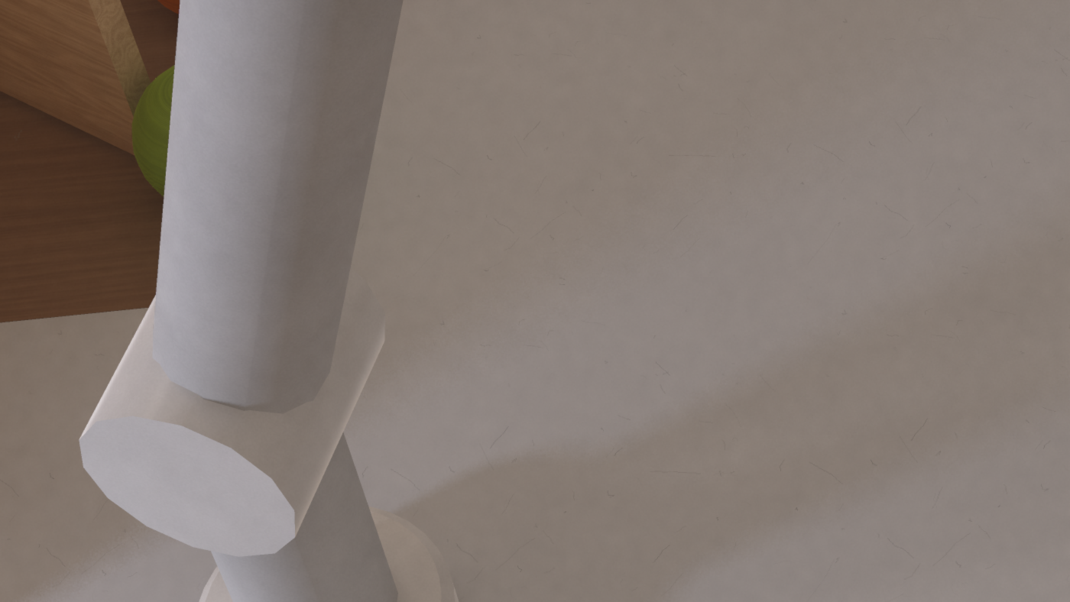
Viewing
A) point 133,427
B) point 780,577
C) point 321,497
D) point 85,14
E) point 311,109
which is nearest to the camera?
point 311,109

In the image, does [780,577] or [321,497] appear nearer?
[321,497]

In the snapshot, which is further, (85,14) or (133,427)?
(85,14)

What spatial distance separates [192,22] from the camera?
1.991 ft

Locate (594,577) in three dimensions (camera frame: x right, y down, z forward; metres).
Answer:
(0.021, 0.099, 0.905)

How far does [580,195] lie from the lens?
1.020 meters

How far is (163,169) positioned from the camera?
3.304 feet

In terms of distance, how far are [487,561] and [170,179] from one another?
0.290 meters

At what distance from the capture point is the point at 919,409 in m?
0.931

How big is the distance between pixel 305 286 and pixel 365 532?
16.2 cm

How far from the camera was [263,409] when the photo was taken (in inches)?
28.91

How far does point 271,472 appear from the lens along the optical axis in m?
0.732

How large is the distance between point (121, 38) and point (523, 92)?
6.64 inches

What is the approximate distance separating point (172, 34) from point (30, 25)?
0.091 meters

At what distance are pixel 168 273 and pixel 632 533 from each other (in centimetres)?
27.1

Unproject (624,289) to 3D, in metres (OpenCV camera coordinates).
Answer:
(0.035, -0.004, 0.986)

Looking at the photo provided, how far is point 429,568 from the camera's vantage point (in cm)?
87.5

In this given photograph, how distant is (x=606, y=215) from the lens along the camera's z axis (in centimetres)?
101.2

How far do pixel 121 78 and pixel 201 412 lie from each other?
1.074ft

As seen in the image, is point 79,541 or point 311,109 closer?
point 311,109

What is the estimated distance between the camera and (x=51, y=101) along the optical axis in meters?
1.077

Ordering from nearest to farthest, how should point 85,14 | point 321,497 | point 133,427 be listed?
point 133,427 → point 321,497 → point 85,14

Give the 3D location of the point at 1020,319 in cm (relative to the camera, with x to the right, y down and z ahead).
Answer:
(18.2, 0.7, 95.0)
